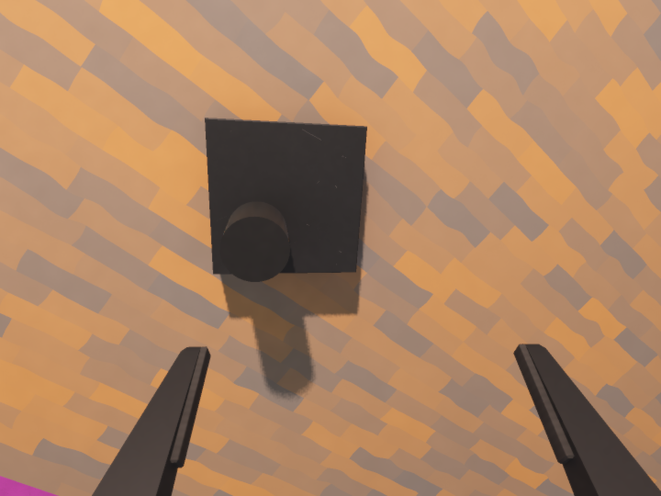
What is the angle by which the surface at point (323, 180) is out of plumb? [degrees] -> 90°
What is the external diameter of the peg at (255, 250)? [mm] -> 25 mm
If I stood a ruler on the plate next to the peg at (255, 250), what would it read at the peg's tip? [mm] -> 27 mm
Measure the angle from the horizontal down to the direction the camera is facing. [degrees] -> 69°
